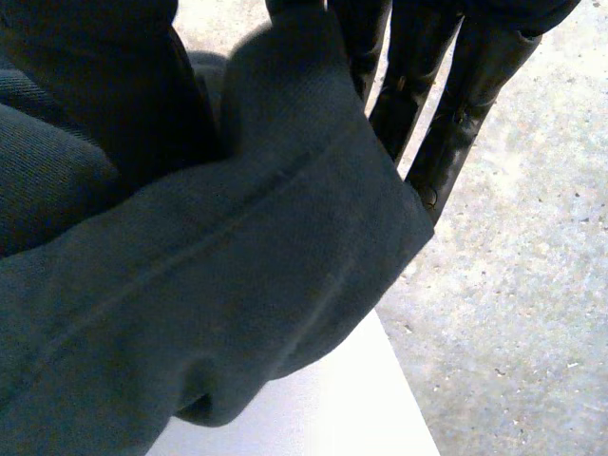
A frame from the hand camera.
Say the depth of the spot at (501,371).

568 millimetres.

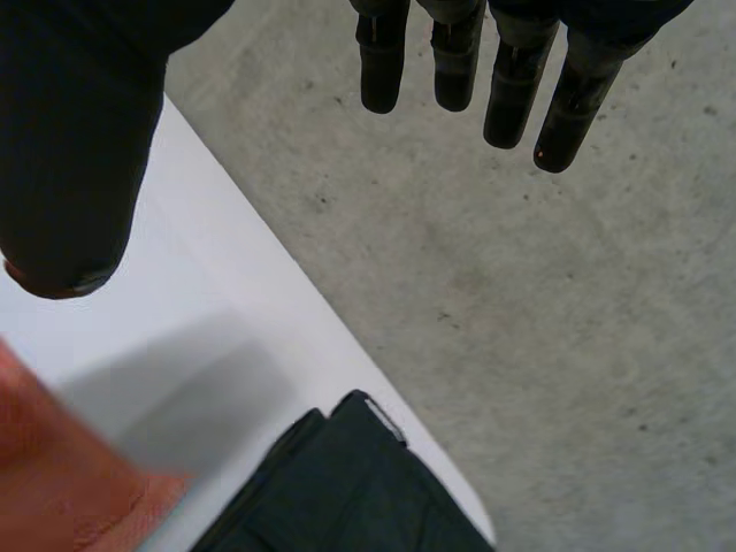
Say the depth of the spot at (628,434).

509 millimetres.

